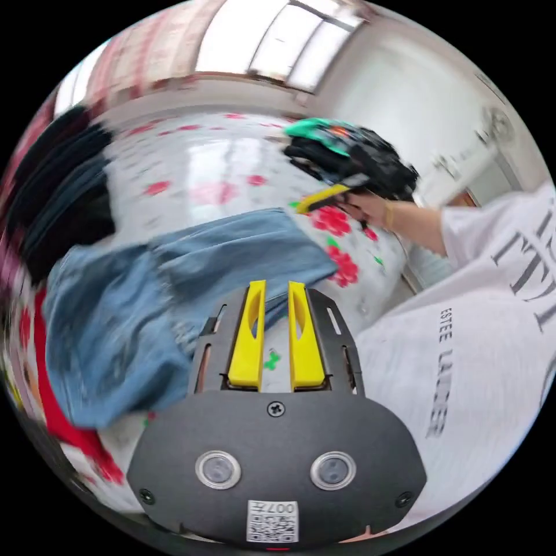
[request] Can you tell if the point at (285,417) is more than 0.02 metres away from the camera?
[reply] yes
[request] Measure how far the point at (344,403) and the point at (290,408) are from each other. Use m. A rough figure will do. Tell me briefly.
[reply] 0.02 metres
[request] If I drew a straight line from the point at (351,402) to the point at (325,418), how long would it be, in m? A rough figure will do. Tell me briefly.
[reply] 0.01 metres or so.
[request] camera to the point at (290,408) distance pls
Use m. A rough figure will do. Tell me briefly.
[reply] 0.05 metres or so.
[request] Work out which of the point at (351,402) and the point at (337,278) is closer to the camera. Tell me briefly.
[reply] I'd say the point at (351,402).
